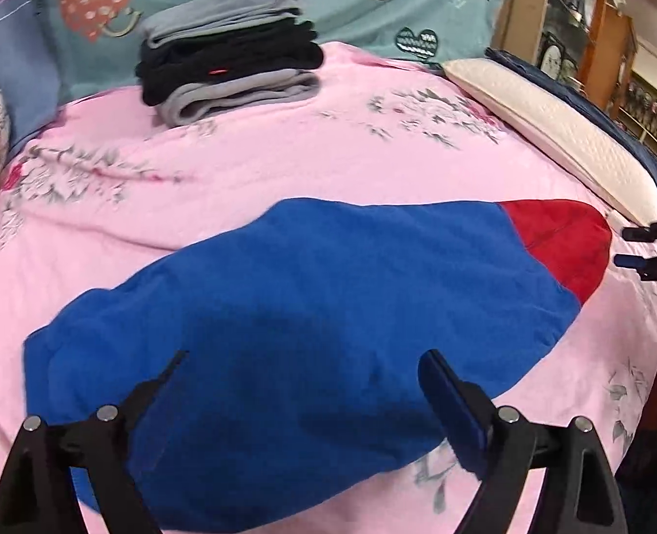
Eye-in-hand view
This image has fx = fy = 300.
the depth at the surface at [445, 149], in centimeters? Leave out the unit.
39.4
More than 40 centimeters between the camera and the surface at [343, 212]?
No.
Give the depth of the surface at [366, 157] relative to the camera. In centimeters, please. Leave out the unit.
34.1
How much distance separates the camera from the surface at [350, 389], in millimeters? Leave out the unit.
159
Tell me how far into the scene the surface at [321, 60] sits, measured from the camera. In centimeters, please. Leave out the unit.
37.1
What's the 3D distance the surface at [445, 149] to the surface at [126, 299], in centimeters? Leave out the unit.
42.6
